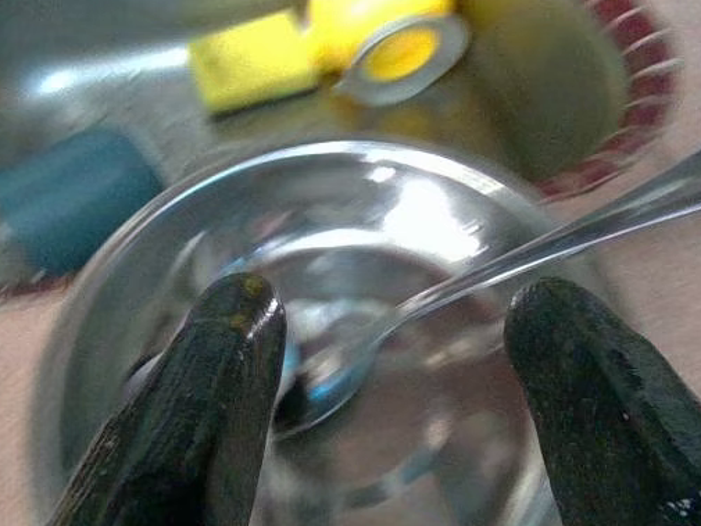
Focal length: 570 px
What's the range from the camera to the spoon at (573, 229)? In cm, please.
=> Somewhere near 14.9 centimeters.
Please report the distance between the lens and the point at (158, 290). In cm, please.
=> Roughly 16.1 centimeters from the viewpoint.
Could you tell me how far apart the spoon at (573, 229) and the point at (335, 447) really are? In cm, please.
=> It comes to 8.7 centimeters.
Is the point at (443, 188) in excess of 30 centimeters from the lens?
=> no
Check whether the point at (335, 447) lies at a greater depth than the point at (215, 28).
=> no
From the viewpoint of this shot, is the point at (317, 170) under 7.7 centimeters away?
=> no
what is distance between the point at (215, 28) and the point at (317, 170)
In cm, please.
=> About 32.2 centimeters, straight-line.
What is the distance between the point at (443, 188) and the point at (158, 290), measured point to point? In cm, please.
=> ~8.7 centimeters
